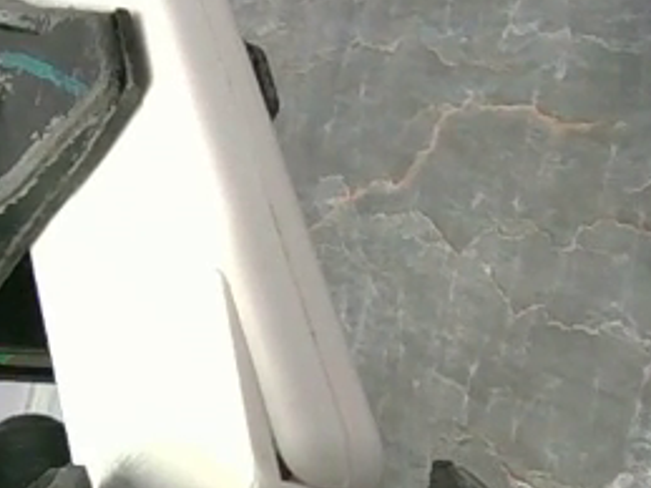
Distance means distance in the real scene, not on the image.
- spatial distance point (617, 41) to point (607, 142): 33mm.
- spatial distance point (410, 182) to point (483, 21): 68mm.
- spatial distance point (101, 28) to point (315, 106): 366mm.
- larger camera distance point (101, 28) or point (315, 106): Point (315, 106).
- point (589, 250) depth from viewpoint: 365mm.
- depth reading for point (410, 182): 448mm.
